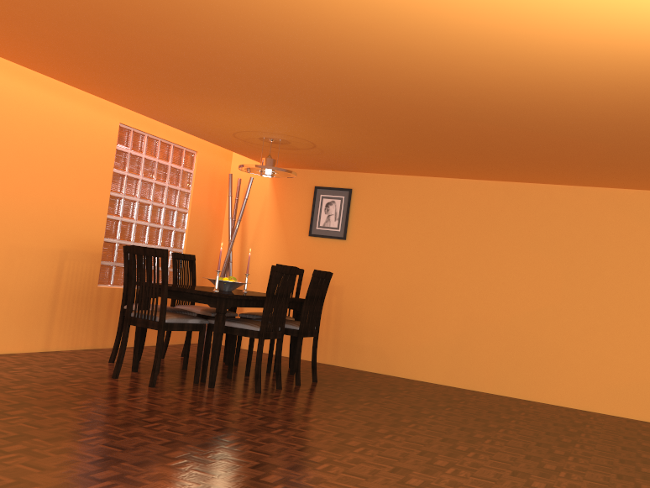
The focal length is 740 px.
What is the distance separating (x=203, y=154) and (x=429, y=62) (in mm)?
3804

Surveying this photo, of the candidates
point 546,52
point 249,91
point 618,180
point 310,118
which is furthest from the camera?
point 618,180

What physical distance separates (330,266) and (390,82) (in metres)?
3.21

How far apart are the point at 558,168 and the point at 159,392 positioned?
3.09 meters

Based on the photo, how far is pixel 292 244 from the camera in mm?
6795

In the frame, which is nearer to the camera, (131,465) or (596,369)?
(131,465)

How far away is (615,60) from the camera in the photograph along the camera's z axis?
9.43ft

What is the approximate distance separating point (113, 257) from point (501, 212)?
3.11 m

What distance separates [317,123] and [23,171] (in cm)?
192

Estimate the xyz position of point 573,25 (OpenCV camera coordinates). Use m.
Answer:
(0.85, -0.75, 2.58)

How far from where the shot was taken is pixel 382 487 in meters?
2.78

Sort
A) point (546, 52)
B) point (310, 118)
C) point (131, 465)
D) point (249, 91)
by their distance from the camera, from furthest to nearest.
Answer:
point (310, 118), point (249, 91), point (546, 52), point (131, 465)

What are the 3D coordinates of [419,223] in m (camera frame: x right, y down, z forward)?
(0.80, -0.17, 6.35)

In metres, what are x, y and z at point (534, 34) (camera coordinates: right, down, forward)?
(0.75, -0.75, 2.70)

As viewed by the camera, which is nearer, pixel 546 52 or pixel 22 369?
pixel 546 52

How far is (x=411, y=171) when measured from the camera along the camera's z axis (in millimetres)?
6192

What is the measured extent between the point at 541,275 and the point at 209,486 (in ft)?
13.3

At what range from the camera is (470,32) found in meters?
2.77

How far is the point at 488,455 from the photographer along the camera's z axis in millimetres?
3597

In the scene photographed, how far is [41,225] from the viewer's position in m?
4.96

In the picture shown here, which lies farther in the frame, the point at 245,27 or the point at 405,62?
the point at 405,62

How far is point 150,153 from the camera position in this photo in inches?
236

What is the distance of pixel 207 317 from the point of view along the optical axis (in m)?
5.37
